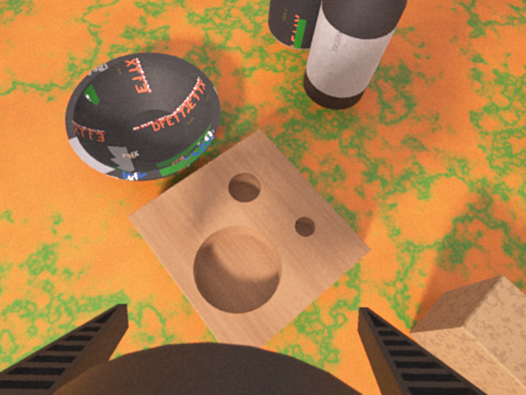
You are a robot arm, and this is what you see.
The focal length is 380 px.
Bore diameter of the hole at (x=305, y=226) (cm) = 1.2
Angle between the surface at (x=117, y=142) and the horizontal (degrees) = 40
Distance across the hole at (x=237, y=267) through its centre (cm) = 4.7
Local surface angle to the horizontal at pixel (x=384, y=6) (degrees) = 65
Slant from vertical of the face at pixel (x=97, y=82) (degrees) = 21
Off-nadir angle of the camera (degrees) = 23
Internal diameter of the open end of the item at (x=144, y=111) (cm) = 8.4
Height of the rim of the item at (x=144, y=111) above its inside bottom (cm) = 2.8
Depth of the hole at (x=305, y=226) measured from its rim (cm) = 0.9
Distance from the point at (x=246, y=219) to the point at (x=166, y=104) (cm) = 11.0
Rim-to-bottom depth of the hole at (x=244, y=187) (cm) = 1.5
